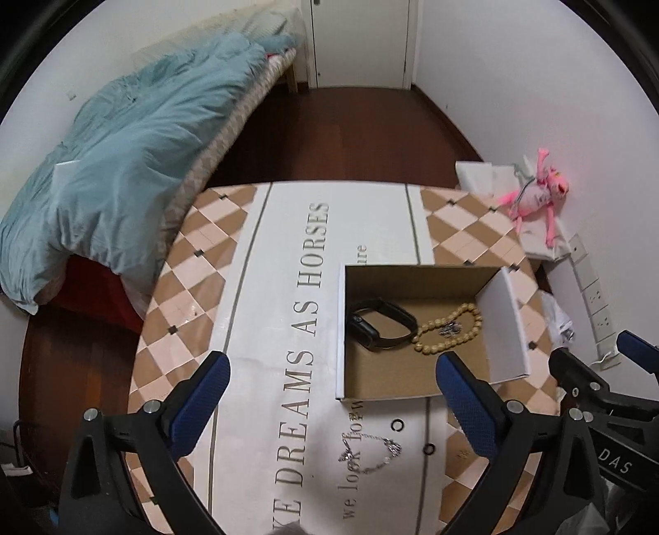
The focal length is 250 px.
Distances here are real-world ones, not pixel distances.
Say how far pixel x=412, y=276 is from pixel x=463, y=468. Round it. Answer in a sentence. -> Measured in 3D, the distance from pixel x=412, y=276 to pixel x=463, y=468 is 9 in.
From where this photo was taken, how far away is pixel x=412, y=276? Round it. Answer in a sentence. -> The distance from the camera to pixel x=412, y=276 is 10 in.
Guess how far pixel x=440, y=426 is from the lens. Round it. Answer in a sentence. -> Pixel x=440, y=426 appears at a camera distance of 8 in.
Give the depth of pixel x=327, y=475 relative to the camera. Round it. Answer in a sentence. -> From where the picture was taken, pixel x=327, y=475 is about 8 in away.
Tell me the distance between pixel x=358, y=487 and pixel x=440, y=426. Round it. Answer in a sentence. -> As the crow flies, pixel x=358, y=487 to pixel x=440, y=426 is 4 in.
